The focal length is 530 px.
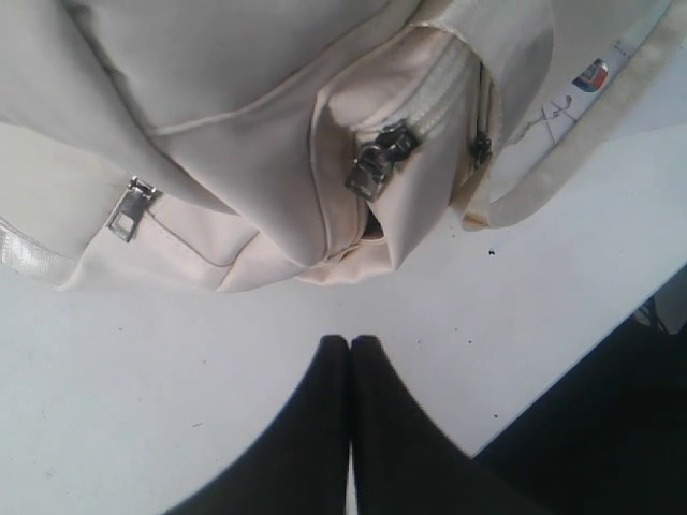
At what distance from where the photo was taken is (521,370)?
0.285 metres

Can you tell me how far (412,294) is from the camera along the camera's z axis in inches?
11.29

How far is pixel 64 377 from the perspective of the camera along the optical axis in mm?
255

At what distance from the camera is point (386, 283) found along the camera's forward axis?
28.6cm

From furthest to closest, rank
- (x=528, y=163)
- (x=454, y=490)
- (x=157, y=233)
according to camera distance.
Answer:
1. (x=528, y=163)
2. (x=157, y=233)
3. (x=454, y=490)

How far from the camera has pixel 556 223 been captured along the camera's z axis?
308 millimetres

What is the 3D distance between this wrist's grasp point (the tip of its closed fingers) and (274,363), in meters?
0.157

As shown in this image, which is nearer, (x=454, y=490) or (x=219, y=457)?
(x=454, y=490)

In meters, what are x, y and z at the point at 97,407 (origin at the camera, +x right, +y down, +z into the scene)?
(-0.116, 0.083, 0.254)

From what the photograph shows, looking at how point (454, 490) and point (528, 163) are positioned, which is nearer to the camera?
point (454, 490)

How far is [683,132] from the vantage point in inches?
13.13

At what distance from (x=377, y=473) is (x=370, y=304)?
215 millimetres

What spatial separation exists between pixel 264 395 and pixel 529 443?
14.1 centimetres

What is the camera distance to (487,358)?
284 mm

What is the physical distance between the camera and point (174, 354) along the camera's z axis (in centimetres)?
26.4

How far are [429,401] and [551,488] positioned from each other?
0.078 metres

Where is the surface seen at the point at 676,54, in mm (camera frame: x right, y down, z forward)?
(211, -113, 336)

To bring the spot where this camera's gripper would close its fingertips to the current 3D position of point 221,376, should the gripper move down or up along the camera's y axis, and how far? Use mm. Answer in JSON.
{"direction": "down", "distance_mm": 39}

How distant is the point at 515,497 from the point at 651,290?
0.290 m

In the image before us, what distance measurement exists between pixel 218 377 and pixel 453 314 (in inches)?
5.00

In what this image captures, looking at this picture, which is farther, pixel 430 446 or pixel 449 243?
pixel 449 243

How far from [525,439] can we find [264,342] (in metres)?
0.146

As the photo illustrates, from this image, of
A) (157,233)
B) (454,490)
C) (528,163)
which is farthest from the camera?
(528,163)

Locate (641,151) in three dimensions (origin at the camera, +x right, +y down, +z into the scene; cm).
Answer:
(18.3, -5.0, 32.7)

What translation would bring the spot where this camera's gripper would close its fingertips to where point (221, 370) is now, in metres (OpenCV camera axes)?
(-0.062, 0.037, 0.145)

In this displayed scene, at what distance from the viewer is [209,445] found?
0.839 ft

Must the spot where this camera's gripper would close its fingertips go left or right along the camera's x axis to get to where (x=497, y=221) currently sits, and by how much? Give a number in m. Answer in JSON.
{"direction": "right", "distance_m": 0.087}
